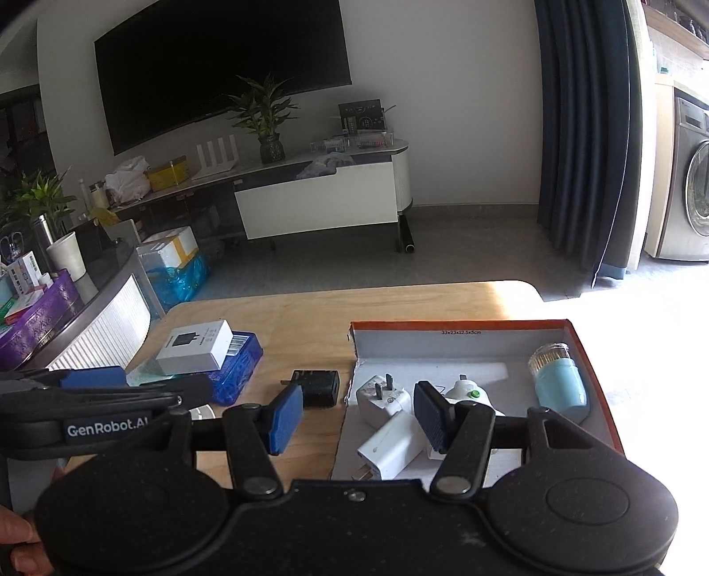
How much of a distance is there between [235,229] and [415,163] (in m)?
0.87

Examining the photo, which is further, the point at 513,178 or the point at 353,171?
the point at 513,178

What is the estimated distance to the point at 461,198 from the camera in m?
1.48

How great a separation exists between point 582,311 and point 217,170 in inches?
63.15

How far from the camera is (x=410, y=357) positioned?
32.7 centimetres

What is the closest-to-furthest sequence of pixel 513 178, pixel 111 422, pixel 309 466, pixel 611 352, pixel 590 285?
1. pixel 111 422
2. pixel 309 466
3. pixel 611 352
4. pixel 590 285
5. pixel 513 178

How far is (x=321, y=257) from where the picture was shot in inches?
54.75

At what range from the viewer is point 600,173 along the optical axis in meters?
0.83

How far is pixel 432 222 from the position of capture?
1.53 m

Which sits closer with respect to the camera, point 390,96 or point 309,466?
point 309,466

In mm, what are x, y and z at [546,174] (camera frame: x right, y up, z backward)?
(845, 614, -1208)

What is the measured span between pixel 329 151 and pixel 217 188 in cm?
59.9

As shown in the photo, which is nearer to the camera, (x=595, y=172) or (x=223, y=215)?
(x=595, y=172)

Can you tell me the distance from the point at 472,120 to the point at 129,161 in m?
1.66

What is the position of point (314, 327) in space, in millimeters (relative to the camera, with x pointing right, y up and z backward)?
(-52, -19, -400)

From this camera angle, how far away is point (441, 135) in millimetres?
1302

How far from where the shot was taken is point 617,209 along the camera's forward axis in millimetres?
818

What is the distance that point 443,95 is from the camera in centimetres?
118.7

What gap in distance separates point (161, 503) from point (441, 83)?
5.124 ft

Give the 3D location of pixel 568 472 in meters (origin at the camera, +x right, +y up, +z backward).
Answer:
(0.044, -0.033, -0.052)

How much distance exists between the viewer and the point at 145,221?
1304 mm

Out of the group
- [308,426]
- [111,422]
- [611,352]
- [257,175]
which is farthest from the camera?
[257,175]

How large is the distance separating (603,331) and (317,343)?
0.92 metres
